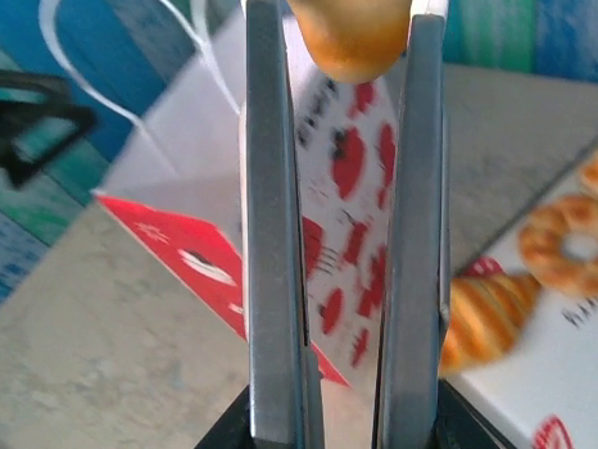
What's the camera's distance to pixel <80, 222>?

29.9in

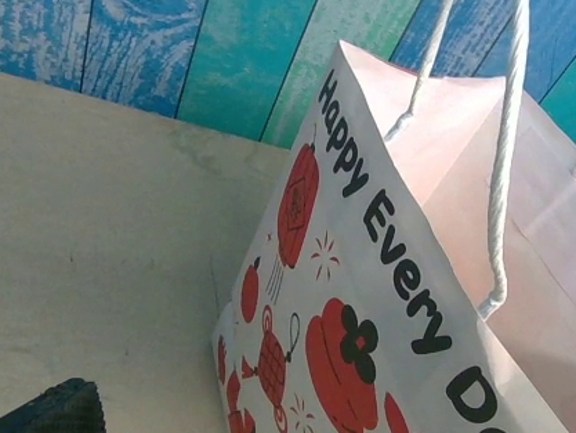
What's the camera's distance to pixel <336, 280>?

8.8in

